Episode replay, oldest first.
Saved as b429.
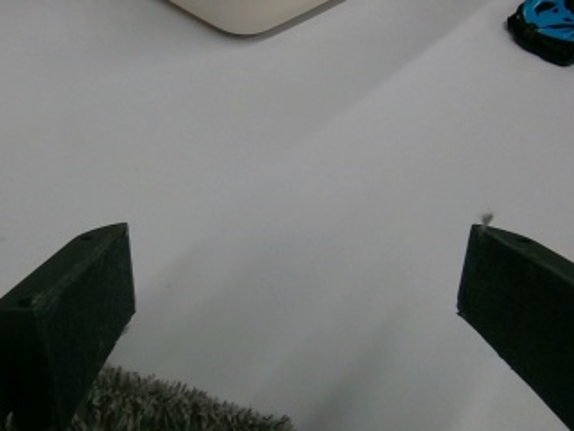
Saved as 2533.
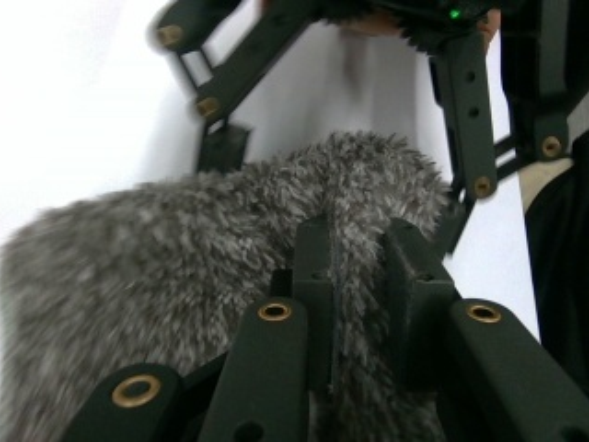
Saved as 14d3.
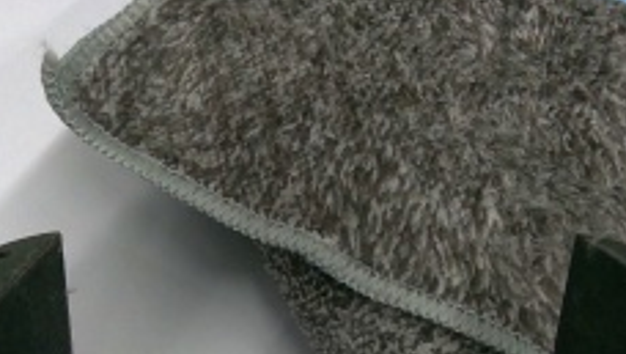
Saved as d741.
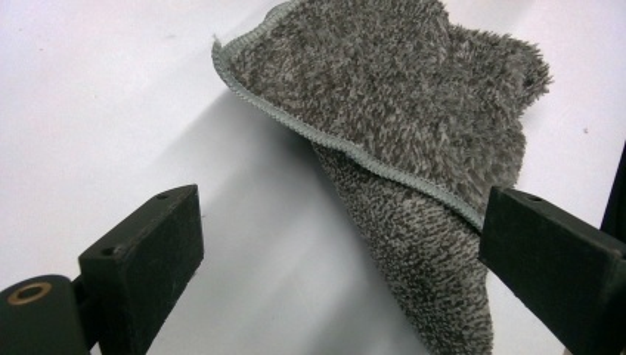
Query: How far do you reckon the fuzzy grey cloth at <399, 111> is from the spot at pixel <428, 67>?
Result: roughly 3.8 centimeters
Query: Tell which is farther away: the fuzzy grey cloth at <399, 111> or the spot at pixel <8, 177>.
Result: the spot at pixel <8, 177>
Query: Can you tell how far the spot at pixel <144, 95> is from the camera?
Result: roughly 17.4 centimeters
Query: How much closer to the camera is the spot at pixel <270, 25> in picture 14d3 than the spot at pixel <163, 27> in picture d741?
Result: 4.9 centimeters
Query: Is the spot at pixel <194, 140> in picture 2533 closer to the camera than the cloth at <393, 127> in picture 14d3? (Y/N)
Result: N
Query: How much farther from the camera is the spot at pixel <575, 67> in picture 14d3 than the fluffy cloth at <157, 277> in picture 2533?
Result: 7.2 centimeters
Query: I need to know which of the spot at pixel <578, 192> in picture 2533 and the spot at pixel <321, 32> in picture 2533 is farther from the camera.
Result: the spot at pixel <578, 192> in picture 2533
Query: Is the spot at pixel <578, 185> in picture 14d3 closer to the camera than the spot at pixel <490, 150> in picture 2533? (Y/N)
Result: N
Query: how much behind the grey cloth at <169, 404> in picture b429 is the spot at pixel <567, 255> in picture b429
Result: roughly 6.5 centimeters
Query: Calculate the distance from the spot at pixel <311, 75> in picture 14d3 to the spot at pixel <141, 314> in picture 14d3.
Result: roughly 7.3 centimeters
